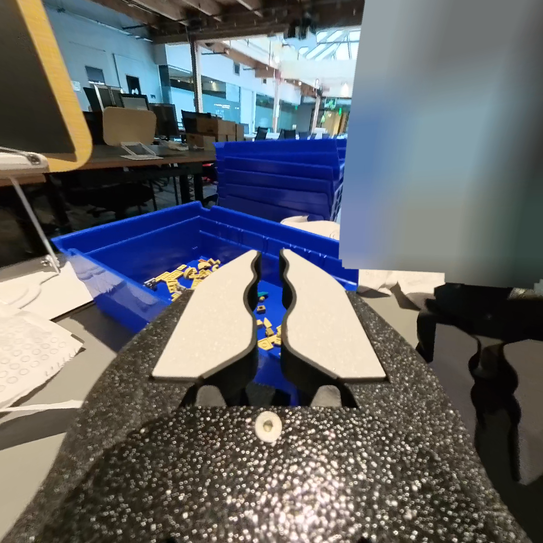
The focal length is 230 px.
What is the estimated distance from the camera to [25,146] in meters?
0.282

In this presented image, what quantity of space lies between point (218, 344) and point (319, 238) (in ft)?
0.862

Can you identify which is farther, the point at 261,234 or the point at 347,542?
the point at 261,234

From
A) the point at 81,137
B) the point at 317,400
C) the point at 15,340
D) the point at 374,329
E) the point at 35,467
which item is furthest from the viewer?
the point at 81,137

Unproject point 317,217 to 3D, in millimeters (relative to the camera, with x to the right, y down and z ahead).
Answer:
(102, -120, 508)

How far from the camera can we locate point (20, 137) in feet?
0.912

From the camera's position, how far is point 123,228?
0.296m

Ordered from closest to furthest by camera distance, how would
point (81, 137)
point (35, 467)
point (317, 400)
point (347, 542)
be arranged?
point (347, 542), point (317, 400), point (35, 467), point (81, 137)

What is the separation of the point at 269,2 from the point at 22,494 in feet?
24.118

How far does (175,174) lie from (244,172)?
154.4cm

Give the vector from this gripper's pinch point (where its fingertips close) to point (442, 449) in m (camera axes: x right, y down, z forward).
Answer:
(0.038, 0.049, -0.094)

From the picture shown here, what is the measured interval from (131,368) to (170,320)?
0.062 ft

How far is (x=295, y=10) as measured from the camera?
4680 mm

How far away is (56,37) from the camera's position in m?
4.881

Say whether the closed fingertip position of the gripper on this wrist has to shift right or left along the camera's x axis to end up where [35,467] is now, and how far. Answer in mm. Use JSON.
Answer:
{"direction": "left", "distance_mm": 167}

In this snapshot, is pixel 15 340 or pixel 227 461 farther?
pixel 15 340

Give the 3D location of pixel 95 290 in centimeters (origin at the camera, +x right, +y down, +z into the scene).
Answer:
(-19.5, 2.1, 25.2)

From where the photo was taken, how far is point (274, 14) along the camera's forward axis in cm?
497.4

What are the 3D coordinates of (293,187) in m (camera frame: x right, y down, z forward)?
(0.048, -0.180, 0.491)

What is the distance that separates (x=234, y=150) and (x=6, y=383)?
0.501m

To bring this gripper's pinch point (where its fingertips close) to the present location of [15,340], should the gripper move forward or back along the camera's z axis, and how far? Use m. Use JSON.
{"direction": "forward", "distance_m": 0.071}

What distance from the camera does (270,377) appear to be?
0.150 meters

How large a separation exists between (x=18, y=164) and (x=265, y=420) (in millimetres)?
409

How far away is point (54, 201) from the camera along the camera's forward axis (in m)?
1.397

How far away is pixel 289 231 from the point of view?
330mm

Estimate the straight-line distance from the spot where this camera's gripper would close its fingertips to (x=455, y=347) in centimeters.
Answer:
15.8
